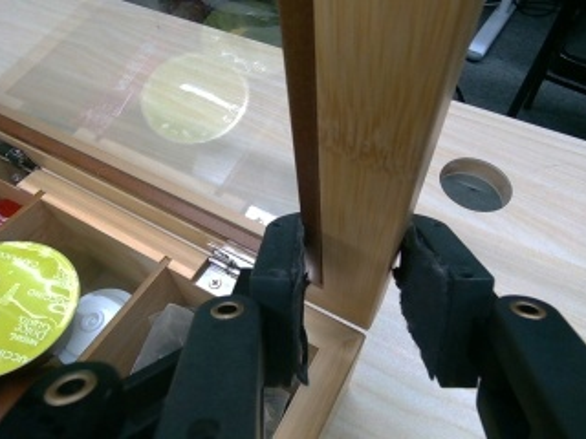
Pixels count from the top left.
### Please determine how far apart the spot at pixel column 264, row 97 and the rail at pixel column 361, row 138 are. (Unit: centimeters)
28.2 cm

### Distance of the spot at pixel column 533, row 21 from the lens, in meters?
1.590 m

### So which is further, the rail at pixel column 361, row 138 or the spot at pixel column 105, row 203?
The spot at pixel column 105, row 203

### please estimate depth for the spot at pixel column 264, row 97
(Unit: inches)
13.1 in

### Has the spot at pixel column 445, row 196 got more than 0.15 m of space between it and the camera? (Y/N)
Y

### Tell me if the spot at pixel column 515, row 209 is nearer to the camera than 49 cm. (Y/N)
Y

